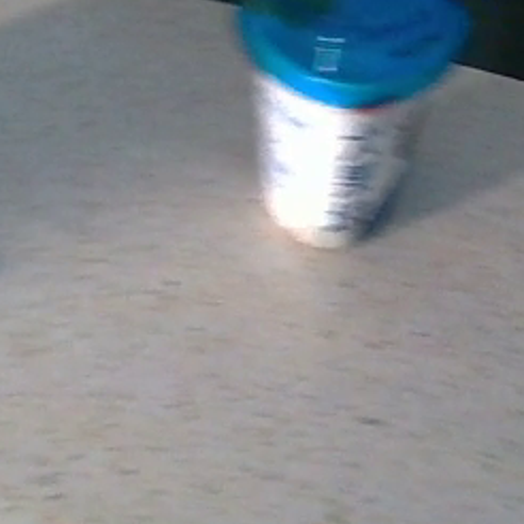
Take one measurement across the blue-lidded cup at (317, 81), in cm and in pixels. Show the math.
Actual size ≈ 7.8 cm
Edges: (247, 50), (418, 127)
Size in the image = √((418 - 247)² + (127 - 50)²) = 188 px
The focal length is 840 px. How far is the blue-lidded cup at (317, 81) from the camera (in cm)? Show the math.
Distance from the camera = focal length × actual size / size in the image = 840 × 7.8 / 188 = 34.9 cm
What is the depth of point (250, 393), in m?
0.325
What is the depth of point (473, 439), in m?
0.314
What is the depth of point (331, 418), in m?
0.318
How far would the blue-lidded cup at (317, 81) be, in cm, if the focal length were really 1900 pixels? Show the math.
Distance from the camera = focal length × actual size / size in the image = 1900 × 7.8 / 188 = 78.8 cm
